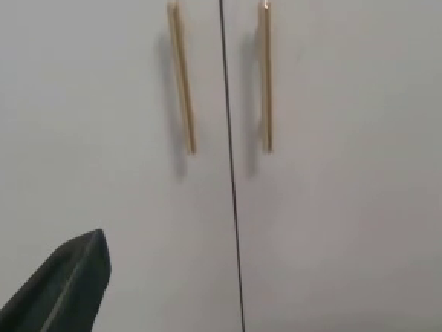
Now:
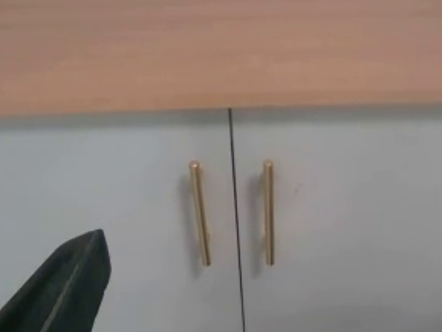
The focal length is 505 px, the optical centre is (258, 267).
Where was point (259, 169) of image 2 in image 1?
[253, 23]
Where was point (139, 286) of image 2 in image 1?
[115, 188]
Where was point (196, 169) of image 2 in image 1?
[175, 11]
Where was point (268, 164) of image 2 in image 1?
[264, 6]
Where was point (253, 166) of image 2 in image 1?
[245, 21]
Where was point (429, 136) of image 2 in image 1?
out of view
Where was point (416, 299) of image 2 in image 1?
[438, 209]
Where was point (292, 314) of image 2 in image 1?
[294, 229]
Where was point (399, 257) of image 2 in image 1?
[420, 150]
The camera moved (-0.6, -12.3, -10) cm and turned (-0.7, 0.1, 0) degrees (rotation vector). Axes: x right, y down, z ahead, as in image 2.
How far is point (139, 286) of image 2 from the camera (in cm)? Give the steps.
Same point in image 1: (115, 188)
Lens distortion: small
Corrected for the turn = (115, 188) rotated by (0.7, -0.1, 0) degrees = (114, 182)
Disparity in y = 182 - 286 = -104 px
Pixels from centre = 182 - 267 = -85 px
Depth = (focal length × move down - pixels from centre × move ahead) / disparity = (505 × (-12.3) - (-85) × (-10)) / (-104) = (-6211.5 - 850) / (-104) = -7061.5 / (-104) = 67.9 cm
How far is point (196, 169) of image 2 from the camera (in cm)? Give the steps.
Same point in image 1: (175, 11)
Lens distortion: small
Corrected for the turn = (175, 11) rotated by (0.7, -0.1, 0) degrees = (174, 3)
Disparity in y = 3 - 169 = -166 px
Pixels from centre = 3 - 267 = -264 px
Depth = (focal length × move down - pixels from centre × move ahead) / disparity = (505 × (-12.3) - (-264) × (-10)) / (-166) = (-6211.5 - 2640) / (-166) = -8851.5 / (-166) = 53.3 cm
